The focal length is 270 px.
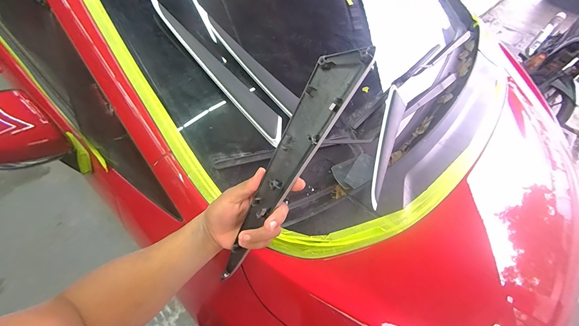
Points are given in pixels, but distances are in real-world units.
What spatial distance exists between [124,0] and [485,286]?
6.081 feet

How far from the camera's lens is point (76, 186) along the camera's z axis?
168.6 cm

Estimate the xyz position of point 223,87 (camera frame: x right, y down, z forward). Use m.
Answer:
(-0.148, -0.169, 0.599)

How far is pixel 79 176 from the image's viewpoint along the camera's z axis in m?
1.698

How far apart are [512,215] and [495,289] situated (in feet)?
3.948

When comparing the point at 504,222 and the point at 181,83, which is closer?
the point at 181,83

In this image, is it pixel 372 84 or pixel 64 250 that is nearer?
pixel 372 84

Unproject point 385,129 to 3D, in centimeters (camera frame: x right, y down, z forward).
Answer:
(25.2, -8.9, 69.9)

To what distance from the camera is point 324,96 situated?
325mm

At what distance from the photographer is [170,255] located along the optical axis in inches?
15.23

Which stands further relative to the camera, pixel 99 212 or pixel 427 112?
pixel 99 212

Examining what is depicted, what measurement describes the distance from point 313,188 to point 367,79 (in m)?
0.400

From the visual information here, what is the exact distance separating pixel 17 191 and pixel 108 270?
2.066 metres

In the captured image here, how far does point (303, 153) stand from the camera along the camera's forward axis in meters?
0.339

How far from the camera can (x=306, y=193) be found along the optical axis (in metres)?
0.630

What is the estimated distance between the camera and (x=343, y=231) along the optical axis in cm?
56.6

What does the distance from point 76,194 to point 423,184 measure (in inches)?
77.41

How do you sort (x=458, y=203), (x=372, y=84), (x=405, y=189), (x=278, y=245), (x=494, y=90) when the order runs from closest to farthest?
(x=278, y=245)
(x=405, y=189)
(x=372, y=84)
(x=494, y=90)
(x=458, y=203)

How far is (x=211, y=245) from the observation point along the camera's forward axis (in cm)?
39.7

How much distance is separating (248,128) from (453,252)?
168.4 centimetres

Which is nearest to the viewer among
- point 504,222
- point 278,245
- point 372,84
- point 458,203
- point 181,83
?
point 278,245

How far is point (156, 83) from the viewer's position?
54.4cm

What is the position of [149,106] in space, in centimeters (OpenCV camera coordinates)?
(-26.9, -10.8, 51.1)
